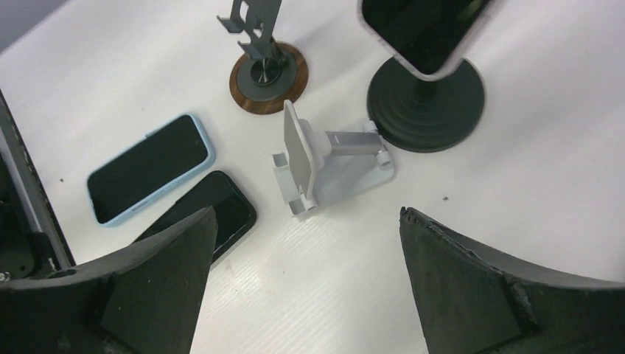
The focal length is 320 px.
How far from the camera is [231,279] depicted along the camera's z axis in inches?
12.12

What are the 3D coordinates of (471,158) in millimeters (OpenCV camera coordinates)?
(149, -18, 295)

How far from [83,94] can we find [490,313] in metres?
0.511

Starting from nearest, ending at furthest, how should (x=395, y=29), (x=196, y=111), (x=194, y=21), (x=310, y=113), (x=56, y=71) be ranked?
(x=395, y=29)
(x=310, y=113)
(x=196, y=111)
(x=194, y=21)
(x=56, y=71)

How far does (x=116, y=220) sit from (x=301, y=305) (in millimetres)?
220

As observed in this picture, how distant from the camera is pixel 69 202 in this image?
375mm

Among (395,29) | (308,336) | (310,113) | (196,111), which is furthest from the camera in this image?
(196,111)

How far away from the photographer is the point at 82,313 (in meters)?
0.062

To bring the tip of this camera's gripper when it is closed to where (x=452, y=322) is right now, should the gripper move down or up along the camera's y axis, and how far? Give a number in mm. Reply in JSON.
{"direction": "down", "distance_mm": 26}

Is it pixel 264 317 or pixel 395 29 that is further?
pixel 264 317

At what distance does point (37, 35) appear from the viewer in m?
0.477

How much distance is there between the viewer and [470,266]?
0.083 meters

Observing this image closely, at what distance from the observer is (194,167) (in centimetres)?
34.0

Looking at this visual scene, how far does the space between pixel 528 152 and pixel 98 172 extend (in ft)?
1.475

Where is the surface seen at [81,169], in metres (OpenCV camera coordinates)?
(-0.280, -0.010, 0.386)

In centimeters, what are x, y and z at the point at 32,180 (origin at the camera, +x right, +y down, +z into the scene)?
(-35.1, 0.3, 39.9)

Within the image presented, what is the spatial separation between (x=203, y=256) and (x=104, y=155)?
334 mm

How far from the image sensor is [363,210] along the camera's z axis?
0.301m

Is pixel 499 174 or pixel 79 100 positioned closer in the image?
pixel 499 174

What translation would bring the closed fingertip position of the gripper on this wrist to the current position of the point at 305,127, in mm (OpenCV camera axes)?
(-3, -56, 97)

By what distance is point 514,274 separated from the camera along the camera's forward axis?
0.234ft

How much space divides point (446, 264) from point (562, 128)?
0.274 m

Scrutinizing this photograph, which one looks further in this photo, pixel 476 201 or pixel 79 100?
pixel 79 100

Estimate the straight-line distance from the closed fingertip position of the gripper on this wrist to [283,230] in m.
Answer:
0.167

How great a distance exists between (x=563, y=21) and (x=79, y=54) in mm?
595

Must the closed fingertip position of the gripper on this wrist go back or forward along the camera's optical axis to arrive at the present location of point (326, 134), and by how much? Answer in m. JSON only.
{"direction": "forward", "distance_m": 0.107}

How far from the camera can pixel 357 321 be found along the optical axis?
10.80 inches
